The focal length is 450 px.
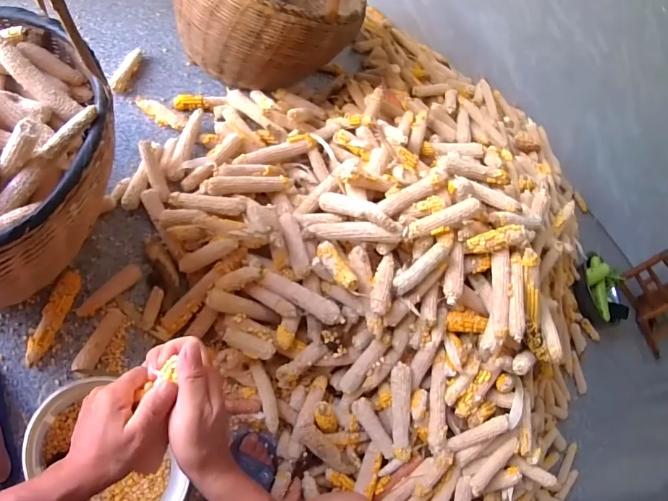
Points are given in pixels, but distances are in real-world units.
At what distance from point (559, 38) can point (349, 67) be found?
0.990 metres

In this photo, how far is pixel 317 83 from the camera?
4.719 feet

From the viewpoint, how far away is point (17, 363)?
2.249 feet

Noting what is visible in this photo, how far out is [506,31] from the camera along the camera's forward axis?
5.649ft

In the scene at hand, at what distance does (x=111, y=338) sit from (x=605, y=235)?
2569 mm

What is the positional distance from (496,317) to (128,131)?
96.5cm

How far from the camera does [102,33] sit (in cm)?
107.9

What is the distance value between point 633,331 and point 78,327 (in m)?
2.438

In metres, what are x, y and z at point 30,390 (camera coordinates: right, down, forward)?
(-0.581, 0.265, 0.684)

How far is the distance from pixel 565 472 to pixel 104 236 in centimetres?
166.1

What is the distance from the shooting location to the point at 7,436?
606 millimetres

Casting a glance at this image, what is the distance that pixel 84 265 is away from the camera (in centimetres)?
84.6

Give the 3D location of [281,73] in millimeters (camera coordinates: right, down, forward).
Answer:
(-125, -474, 1122)

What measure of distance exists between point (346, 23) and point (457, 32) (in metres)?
1.041

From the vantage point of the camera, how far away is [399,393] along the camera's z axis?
877 millimetres

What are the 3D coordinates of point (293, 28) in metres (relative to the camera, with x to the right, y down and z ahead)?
(-0.076, -0.523, 0.953)

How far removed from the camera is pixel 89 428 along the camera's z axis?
311mm

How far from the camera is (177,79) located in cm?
117.7
